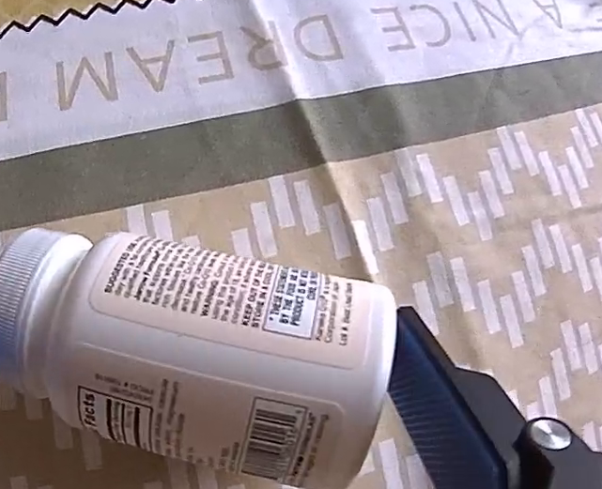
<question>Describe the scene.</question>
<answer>A white bottle with a printed label lies on its side on a patterned cloth. The cloth has beige and white zigzags, a green stripe and a white band with upside-down lettering. A dark gripper finger reaches in from the lower right, by the base of the bottle.</answer>
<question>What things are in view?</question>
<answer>A bottle, a patterned cloth and a gripper</answer>
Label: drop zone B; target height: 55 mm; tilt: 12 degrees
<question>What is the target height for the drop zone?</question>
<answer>The target height is 55 mm.</answer>
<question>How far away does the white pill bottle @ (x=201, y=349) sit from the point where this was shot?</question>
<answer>10.2 cm.</answer>
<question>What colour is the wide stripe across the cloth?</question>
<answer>Grey-green</answer>
